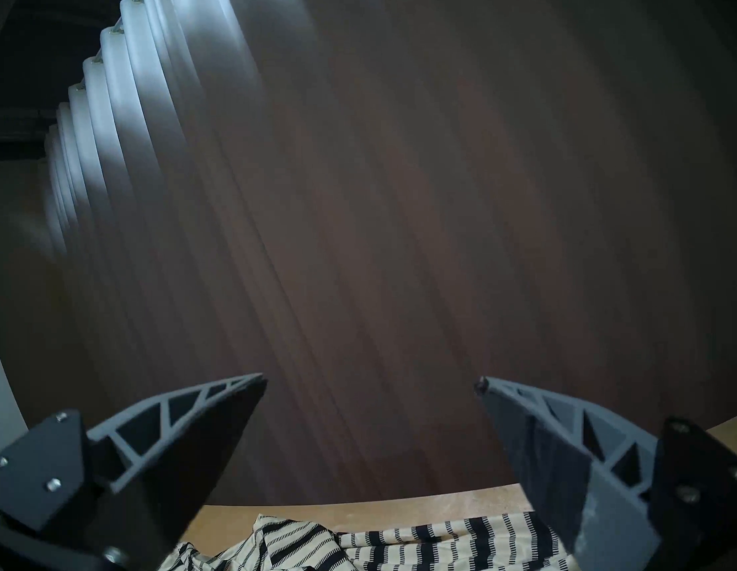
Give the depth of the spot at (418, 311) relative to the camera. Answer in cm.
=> About 87.1 centimeters.
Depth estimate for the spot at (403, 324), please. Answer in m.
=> About 0.898 meters.
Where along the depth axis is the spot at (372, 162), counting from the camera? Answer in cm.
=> About 83.8 centimeters.
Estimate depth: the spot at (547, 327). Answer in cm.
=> About 74.0 centimeters.
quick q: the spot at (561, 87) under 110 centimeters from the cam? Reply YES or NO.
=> YES.
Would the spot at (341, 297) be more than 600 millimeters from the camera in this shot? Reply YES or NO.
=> YES.
